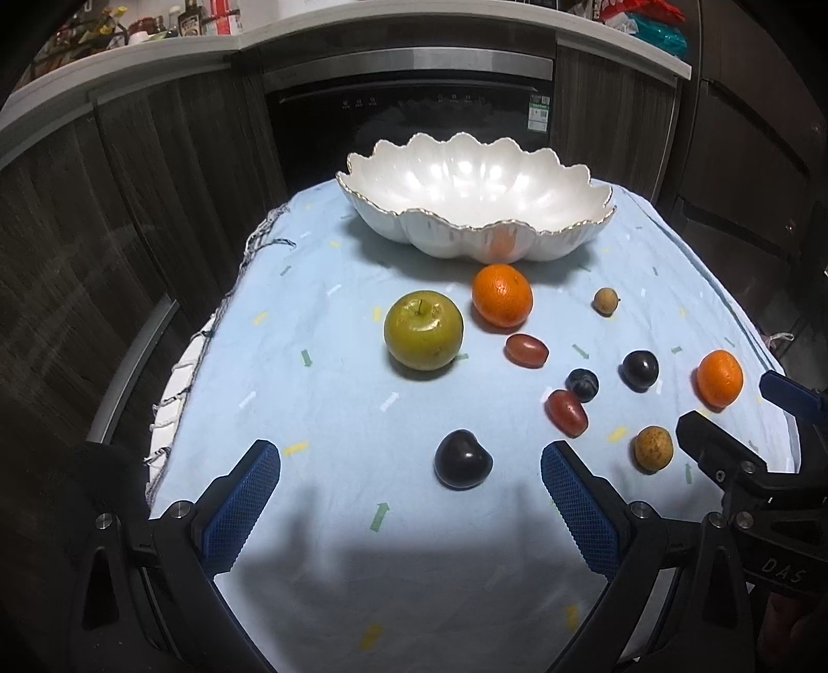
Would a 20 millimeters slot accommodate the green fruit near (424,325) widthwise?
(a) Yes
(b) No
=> (b)
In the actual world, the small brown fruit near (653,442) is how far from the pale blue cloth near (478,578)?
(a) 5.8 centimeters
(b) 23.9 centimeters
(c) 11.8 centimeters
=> (c)
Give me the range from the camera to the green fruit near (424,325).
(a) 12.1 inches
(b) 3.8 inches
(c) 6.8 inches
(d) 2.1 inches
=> (c)
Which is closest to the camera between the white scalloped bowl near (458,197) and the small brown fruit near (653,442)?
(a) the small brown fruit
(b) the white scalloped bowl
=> (a)
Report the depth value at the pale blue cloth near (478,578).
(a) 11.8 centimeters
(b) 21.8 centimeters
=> (a)
